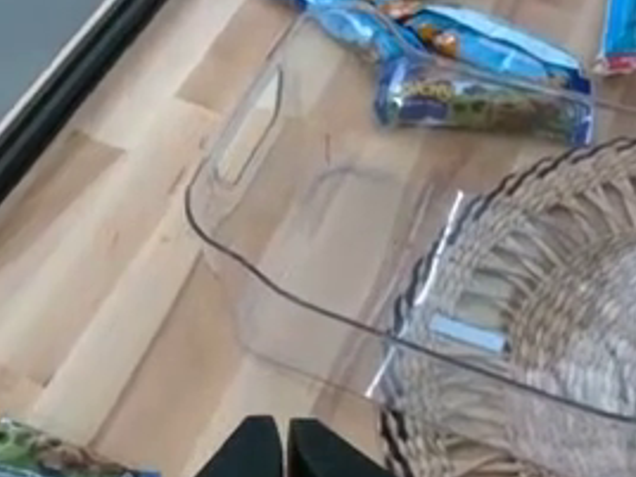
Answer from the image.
The distance from the camera to the spot at (570, 3) is 0.58m.
Looking through the camera, the spot at (188, 323) is about 0.42m away.
Straight-line distance, the spot at (570, 3) to the spot at (186, 167): 0.30m.
A string stretched from the spot at (138, 119) to the spot at (634, 283) would measure 0.31m.
The actual distance between the spot at (487, 293) and the spot at (188, 323) is close to 0.16m.
